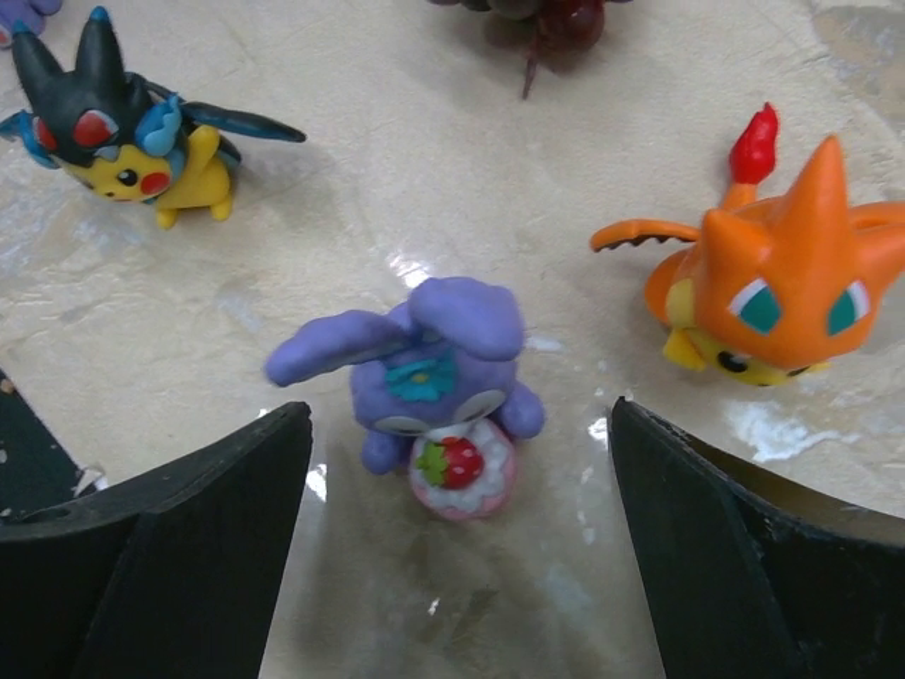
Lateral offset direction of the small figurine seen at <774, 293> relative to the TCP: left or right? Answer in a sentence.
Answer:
Pretty sure it's right.
